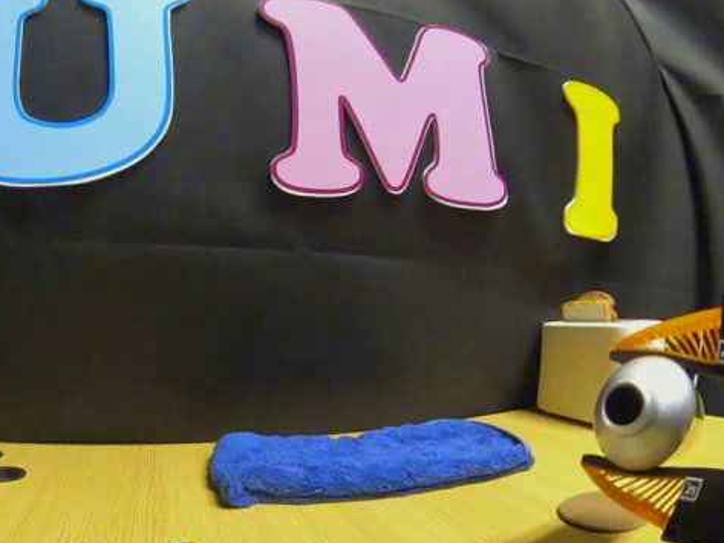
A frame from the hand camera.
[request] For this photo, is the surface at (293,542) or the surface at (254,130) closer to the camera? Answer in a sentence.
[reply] The surface at (293,542) is the nearer one.
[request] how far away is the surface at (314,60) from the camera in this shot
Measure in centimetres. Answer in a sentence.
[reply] It's roughly 58.5 cm from the lens.
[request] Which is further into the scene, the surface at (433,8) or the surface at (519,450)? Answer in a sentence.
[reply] That's the surface at (433,8).
